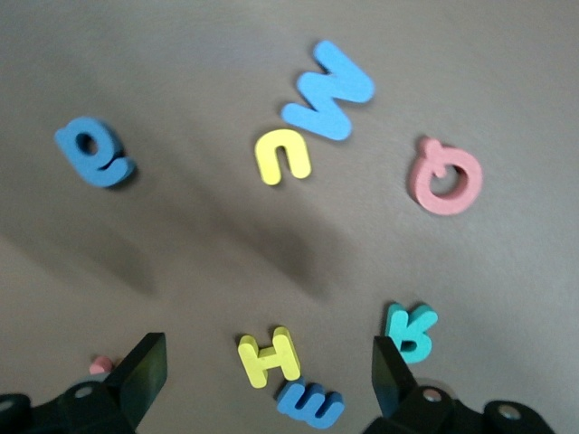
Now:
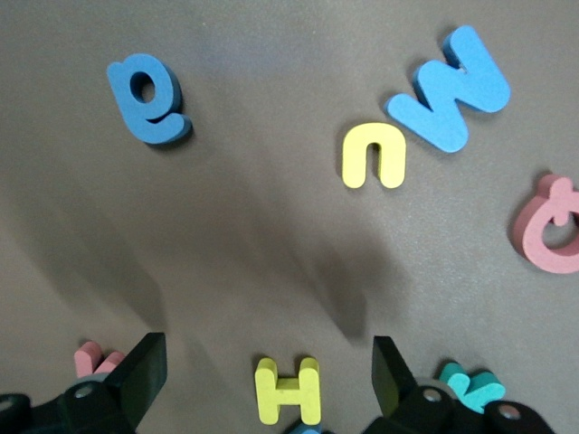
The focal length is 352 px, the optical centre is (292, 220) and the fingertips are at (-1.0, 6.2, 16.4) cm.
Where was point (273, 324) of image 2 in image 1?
[243, 306]
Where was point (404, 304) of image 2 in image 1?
[344, 266]
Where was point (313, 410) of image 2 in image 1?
[292, 367]
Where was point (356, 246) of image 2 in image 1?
[293, 228]
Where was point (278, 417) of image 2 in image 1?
[266, 380]
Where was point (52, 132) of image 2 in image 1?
[24, 195]
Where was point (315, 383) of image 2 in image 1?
[287, 346]
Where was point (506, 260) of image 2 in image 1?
[411, 213]
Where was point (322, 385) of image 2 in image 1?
[296, 346]
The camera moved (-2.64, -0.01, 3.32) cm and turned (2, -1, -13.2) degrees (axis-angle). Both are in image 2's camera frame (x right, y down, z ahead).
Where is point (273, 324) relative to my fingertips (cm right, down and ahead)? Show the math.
Match in image 1: (243, 306)
Lens distortion: small
Corrected for the turn = (243, 306) rotated by (-2, 1, 13.2) degrees = (229, 306)
Shift in x = 229 - 273 = -44 px
Pixels from centre = 229 - 292 = -63 px
Depth = (focal length · move right - pixels from centre · move ahead) / shift = (352 · (-2.64) - (-63) · 3.32) / (-44) = (-929.28 - (-209.16)) / (-44) = -720.12 / (-44) = 16.4 cm
Right of the camera = (x - centre x) · depth / focal length = (273 - 292) · 16.4 / 352 = -0.9 cm
Down from the camera = (y - centre y) · depth / focal length = (324 - 220) · 16.4 / 352 = 4.8 cm
Offset = (right, down, depth) - fingertips = (-0.9, 4.8, 16.4) - (-1.0, 6.2, 16.4) = (0.1, -1.4, 0.0) cm
Between the fingers? maybe
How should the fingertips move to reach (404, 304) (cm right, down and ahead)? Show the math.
Match in image 1: (344, 266)
Lens distortion: small
Corrected for the turn = (344, 266) rotated by (-2, 1, 13.2) degrees = (337, 290)
Shift in x = 337 - 404 = -67 px
Pixels from centre = 337 - 292 = 45 px
Depth = (focal length · move right - pixels from centre · move ahead) / shift = (352 · (-2.64) - 45 · 3.32) / (-67) = (-929.28 - 149.4) / (-67) = -1078.68 / (-67) = 16.1 cm
Right of the camera = (x - centre x) · depth / focal length = (404 - 292) · 16.1 / 352 = 5.1 cm
Down from the camera = (y - centre y) · depth / focal length = (304 - 220) · 16.1 / 352 = 3.8 cm
Offset = (right, down, depth) - fingertips = (5.1, 3.8, 16.1) - (-1.0, 6.2, 16.4) = (6.1, -2.4, -0.3) cm
Between the fingers? no
